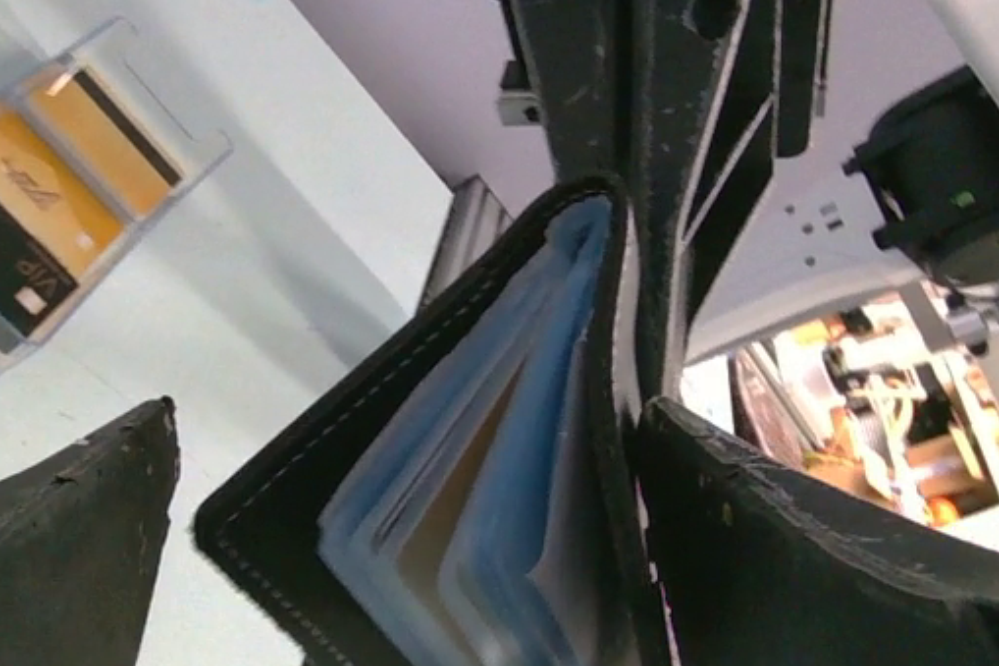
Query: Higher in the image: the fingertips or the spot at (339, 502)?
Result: In the image, the fingertips appear higher than the spot at (339, 502).
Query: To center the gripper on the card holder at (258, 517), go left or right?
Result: Measured against the claw, the card holder at (258, 517) lies left.
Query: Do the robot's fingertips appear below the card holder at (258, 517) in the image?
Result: No.
